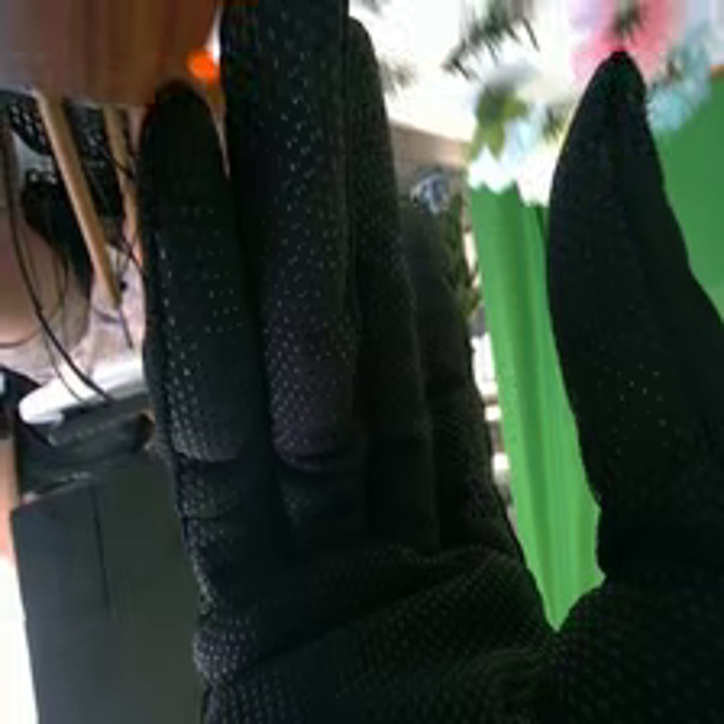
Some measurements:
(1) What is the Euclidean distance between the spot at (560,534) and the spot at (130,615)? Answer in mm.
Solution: roughly 1361mm
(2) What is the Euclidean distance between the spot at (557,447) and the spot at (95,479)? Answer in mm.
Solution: roughly 1391mm
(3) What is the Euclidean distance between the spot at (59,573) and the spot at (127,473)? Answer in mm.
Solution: roughly 139mm
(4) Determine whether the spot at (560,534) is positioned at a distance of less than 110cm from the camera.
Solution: no
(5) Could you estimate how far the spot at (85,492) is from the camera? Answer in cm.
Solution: Approximately 69.4cm.
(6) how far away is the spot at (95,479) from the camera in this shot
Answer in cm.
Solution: It's about 70.7cm away.
